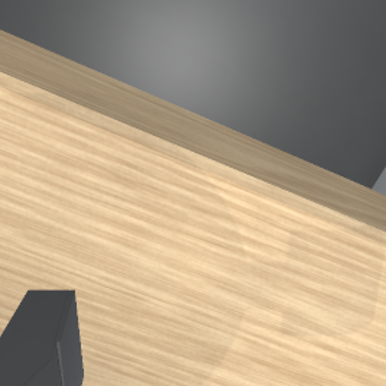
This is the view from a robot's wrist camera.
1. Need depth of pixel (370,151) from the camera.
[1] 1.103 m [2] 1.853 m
[1] 1.103 m
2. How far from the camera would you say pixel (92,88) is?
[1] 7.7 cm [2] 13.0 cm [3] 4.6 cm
[2] 13.0 cm
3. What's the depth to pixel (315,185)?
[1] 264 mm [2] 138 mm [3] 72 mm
[2] 138 mm
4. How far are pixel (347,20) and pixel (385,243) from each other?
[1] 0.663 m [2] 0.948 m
[2] 0.948 m
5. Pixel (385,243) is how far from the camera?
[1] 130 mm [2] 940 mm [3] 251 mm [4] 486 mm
[1] 130 mm
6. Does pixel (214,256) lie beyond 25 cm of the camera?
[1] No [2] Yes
[1] No
